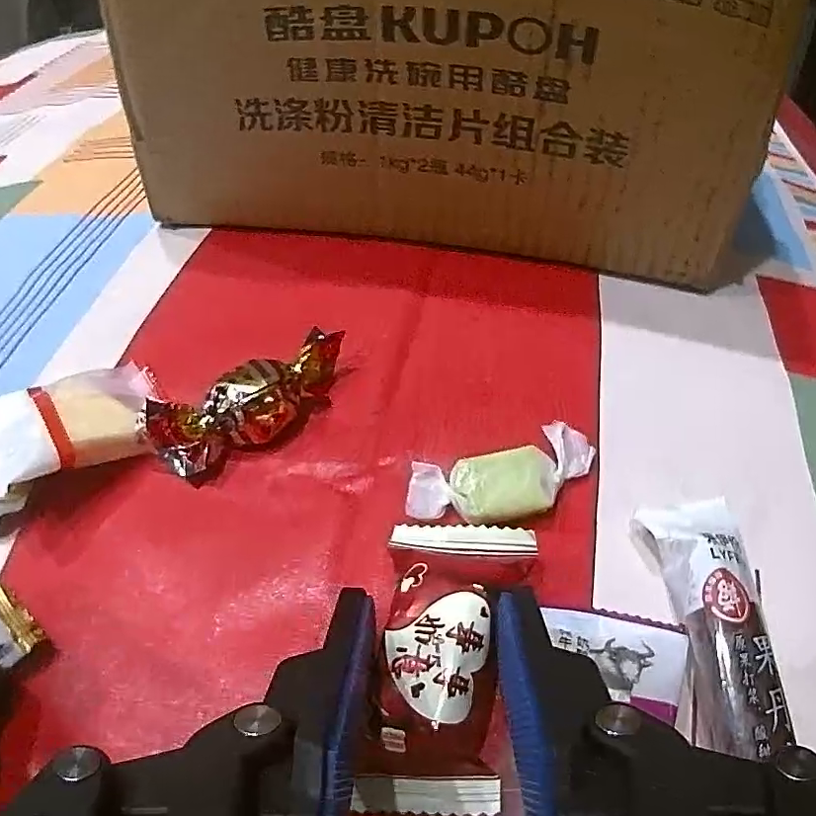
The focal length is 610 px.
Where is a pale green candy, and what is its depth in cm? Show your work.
Position in the image: (505, 484)
Edge pixels: (452, 497), (556, 475)
Size in pixels = sqrt((556 - 452)**2 + (497 - 475)**2) = 106 px
Actual size ~ 2.7 cm
Depth = focal length * actual size / size in pixels = 610 * 2.7 / 106 = 15.5 cm
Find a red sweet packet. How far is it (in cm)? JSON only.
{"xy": [434, 690], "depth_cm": 11.0}
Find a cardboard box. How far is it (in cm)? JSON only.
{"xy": [537, 51], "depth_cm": 15.3}
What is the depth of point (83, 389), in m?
0.161
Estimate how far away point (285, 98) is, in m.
0.178
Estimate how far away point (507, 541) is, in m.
0.131
